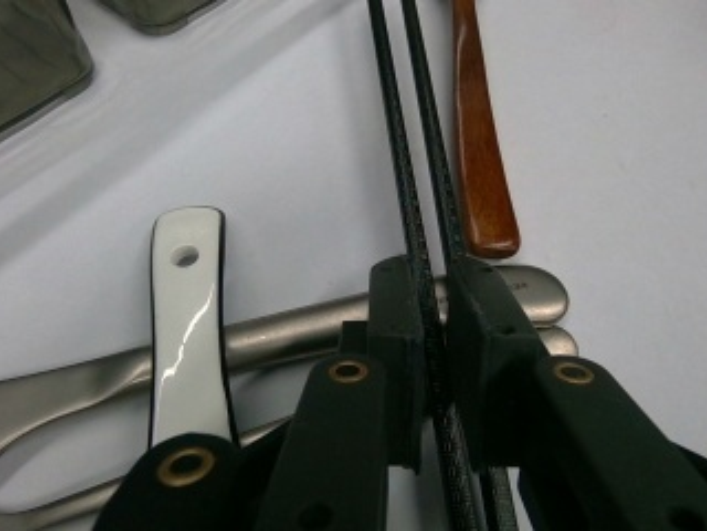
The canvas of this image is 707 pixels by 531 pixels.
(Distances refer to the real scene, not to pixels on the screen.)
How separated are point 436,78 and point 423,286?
0.094 meters

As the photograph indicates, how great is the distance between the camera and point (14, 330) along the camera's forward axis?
0.388 ft

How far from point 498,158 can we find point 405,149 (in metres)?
0.029

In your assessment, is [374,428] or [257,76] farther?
[257,76]

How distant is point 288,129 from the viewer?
150 mm

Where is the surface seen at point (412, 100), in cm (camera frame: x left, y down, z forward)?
(-2.0, -5.5, 15.8)

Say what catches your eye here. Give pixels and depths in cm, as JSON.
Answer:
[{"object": "steel cutlery handles", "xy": [286, 337], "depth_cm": 11.5}]

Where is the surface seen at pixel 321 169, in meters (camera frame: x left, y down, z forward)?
(0.009, -0.029, 0.144)

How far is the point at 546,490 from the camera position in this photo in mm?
61

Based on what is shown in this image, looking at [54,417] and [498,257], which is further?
[498,257]

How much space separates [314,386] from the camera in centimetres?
6.8

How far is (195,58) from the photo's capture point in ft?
0.526

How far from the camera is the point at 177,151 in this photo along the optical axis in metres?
0.144

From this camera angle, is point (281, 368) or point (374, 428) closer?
point (374, 428)

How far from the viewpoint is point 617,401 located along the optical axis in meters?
0.061

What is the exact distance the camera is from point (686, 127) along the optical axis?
16.4 cm

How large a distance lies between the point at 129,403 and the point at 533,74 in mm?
164

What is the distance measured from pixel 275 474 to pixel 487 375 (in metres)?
0.036
